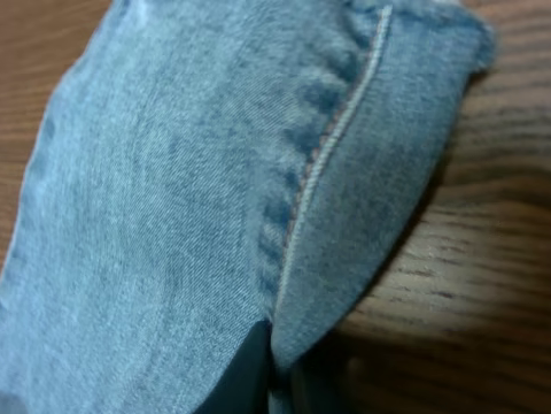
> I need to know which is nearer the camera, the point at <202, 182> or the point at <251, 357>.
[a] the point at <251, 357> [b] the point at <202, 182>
[a] the point at <251, 357>
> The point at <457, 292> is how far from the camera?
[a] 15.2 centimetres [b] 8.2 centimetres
[b] 8.2 centimetres
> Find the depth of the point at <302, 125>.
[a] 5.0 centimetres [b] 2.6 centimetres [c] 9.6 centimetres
[c] 9.6 centimetres
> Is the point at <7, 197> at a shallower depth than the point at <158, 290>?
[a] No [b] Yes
[a] No
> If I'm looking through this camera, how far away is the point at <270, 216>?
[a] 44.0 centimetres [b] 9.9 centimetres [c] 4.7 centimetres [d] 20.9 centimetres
[b] 9.9 centimetres
